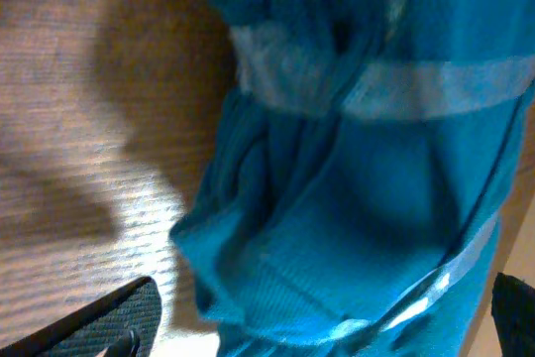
Fingertips to the teal garment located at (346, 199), what's the distance? A rough figure will do. around 4 centimeters
